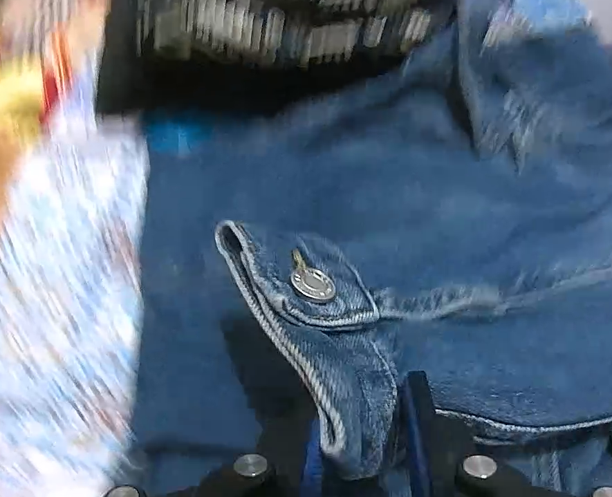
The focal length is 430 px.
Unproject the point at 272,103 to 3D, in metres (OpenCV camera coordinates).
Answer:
(-0.025, -0.103, 0.290)

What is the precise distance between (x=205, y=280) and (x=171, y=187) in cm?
8.3

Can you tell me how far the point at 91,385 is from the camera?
21.2 centimetres

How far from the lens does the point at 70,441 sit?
193mm

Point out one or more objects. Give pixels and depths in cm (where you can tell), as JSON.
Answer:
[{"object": "denim jacket", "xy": [505, 193], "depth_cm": 23.9}, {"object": "buttoned denim cuff", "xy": [311, 297]}]

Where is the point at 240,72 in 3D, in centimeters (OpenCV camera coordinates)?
(-4.6, -11.7, 26.5)

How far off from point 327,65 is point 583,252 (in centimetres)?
19.4

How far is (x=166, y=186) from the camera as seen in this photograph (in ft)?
0.893

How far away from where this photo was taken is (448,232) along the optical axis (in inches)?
8.23

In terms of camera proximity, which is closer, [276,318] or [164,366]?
[276,318]

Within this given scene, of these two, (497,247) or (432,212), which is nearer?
(497,247)

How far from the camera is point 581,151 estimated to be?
26.3 centimetres

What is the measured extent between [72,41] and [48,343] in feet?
0.964

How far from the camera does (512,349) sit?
0.153 meters

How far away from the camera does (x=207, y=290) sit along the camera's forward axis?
22.0 cm

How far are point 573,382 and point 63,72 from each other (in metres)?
0.424

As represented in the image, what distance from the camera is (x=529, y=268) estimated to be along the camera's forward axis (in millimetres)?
179

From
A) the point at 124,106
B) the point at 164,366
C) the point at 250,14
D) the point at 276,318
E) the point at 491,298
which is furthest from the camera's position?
the point at 124,106
